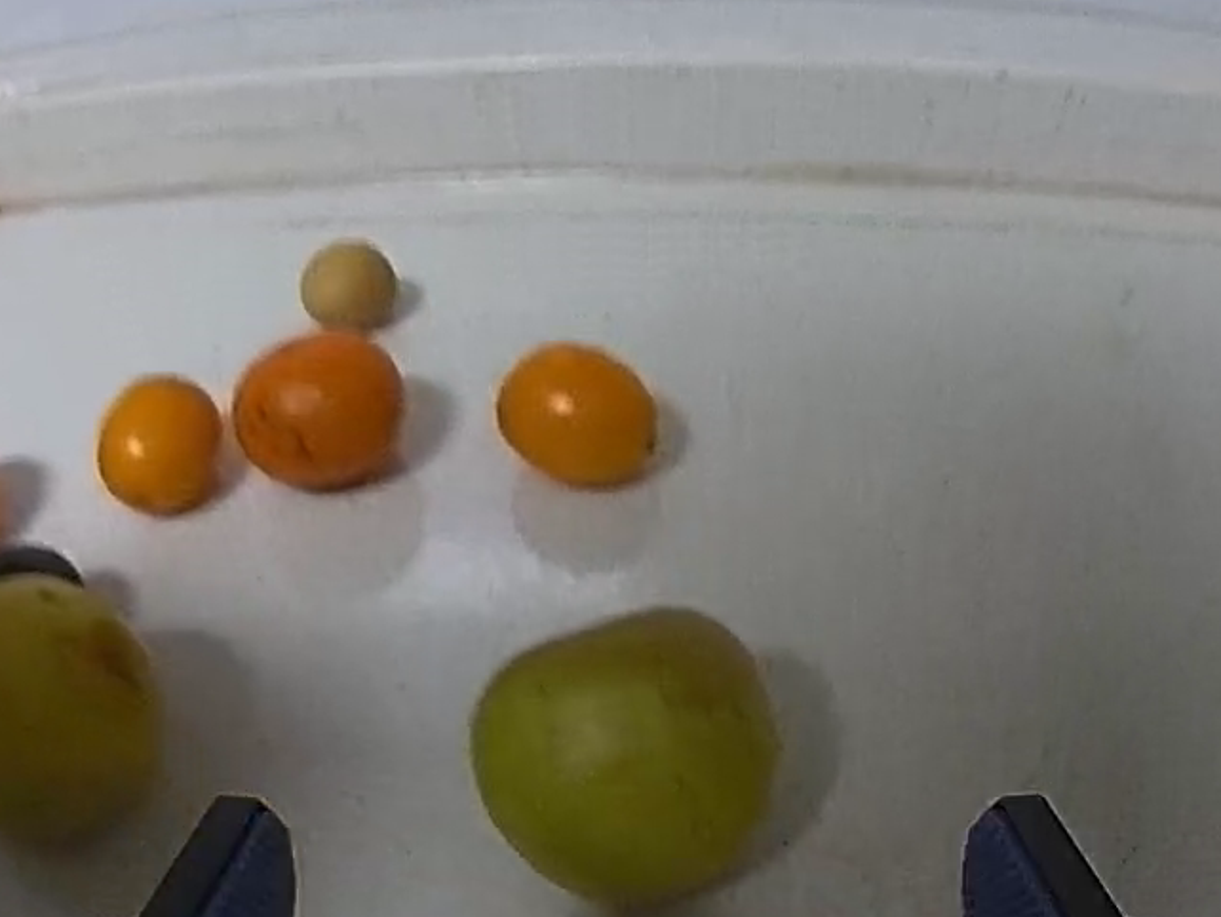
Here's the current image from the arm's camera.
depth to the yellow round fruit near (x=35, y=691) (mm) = 179
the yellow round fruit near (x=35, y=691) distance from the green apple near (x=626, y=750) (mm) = 101
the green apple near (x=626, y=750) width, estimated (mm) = 46
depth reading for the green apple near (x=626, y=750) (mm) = 167
